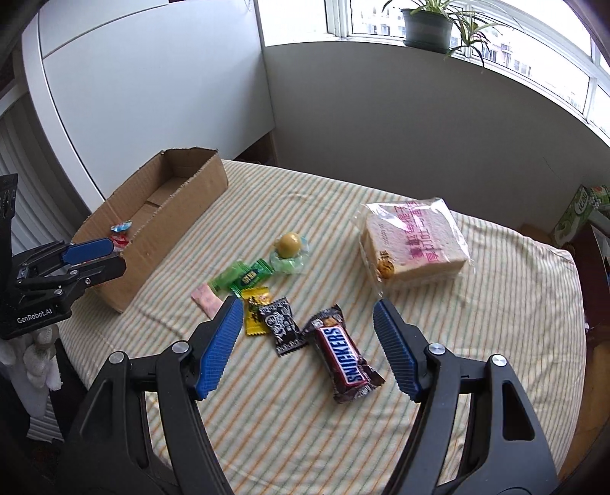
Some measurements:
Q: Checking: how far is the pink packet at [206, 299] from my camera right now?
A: about 9 inches
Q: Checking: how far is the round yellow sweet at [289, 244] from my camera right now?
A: about 10 inches
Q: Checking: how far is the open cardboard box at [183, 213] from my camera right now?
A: about 11 inches
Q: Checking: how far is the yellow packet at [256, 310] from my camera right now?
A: about 8 inches
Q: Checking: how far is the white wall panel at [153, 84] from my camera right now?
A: about 13 inches
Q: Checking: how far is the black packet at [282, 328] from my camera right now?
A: about 8 inches
